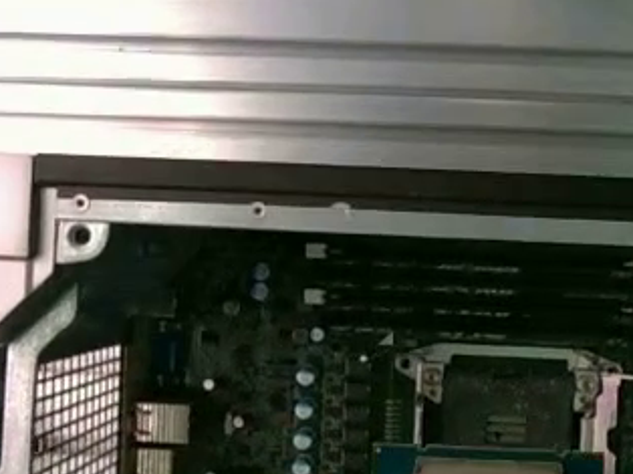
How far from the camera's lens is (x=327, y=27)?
39.8 cm

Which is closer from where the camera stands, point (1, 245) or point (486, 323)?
point (1, 245)

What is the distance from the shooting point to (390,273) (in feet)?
1.193

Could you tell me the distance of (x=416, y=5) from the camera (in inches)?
15.39

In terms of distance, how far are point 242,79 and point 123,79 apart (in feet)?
0.195

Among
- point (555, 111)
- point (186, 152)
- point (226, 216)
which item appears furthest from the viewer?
point (186, 152)

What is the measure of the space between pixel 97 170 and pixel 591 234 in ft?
0.448

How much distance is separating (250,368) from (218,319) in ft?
0.088

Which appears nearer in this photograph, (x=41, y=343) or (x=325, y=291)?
(x=41, y=343)

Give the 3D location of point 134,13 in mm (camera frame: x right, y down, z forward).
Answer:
(-89, -111, 414)

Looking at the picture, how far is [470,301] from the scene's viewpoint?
0.357 m

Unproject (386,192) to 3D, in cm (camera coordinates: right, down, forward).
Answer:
(1.9, -1.2, 21.8)

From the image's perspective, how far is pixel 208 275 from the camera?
38.1 centimetres

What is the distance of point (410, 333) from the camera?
0.363 m

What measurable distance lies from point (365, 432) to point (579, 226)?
0.183 m

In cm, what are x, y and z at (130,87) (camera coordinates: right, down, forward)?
(-9.1, -7.4, 41.4)

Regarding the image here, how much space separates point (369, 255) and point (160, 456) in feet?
0.409

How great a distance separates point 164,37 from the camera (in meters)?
0.411

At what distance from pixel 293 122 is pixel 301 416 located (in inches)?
5.57

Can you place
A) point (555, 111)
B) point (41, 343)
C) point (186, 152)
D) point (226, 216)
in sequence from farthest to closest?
1. point (186, 152)
2. point (555, 111)
3. point (41, 343)
4. point (226, 216)

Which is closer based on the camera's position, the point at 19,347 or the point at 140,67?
the point at 19,347

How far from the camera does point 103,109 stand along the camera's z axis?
41.5 centimetres

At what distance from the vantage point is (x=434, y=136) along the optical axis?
1.273 feet
